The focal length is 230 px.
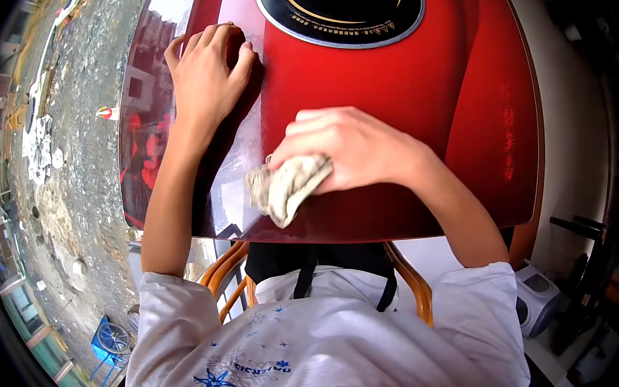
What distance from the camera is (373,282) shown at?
48.3 cm

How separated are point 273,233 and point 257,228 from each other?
40 mm

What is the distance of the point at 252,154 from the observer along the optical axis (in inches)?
11.02

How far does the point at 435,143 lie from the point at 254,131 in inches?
9.69

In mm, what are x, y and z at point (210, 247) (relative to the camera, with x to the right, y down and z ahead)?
(-428, 237, 887)

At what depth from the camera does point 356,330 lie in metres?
0.278

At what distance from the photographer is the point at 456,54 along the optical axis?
23.9 cm

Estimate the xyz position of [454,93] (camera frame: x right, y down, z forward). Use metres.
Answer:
(0.213, -0.146, 0.256)

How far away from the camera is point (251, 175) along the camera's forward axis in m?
0.249

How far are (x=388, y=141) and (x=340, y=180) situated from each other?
0.207ft

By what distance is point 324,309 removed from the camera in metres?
0.338

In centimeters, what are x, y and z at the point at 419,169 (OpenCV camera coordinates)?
(11.5, -2.5, 21.4)

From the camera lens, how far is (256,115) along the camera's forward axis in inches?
10.77

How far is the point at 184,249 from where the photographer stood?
0.286 m

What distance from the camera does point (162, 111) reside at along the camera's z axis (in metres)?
0.272
